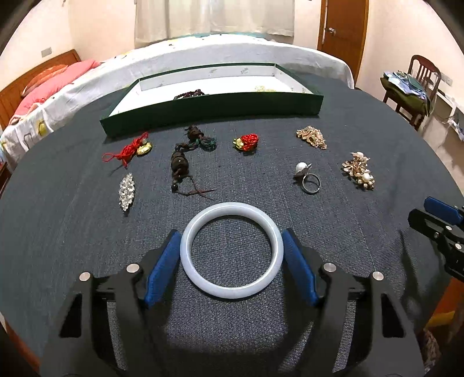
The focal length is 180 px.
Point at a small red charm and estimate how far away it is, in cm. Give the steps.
Position in the image: (245, 143)
Opposite edges: (234, 145), (258, 140)
Span in the image = sqrt((258 - 234)**2 + (145 - 140)**2) = 25 px
Actual span ~ 2.5 cm
Depth = focal length * actual span / span in the image = 180 * 2.5 / 25 = 18.0 cm
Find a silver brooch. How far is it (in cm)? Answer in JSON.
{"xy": [126, 186], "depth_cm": 14.6}
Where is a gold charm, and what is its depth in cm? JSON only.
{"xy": [310, 134], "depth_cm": 19.4}
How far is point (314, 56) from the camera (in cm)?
46.8
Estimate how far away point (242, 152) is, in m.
0.18
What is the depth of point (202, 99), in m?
0.20
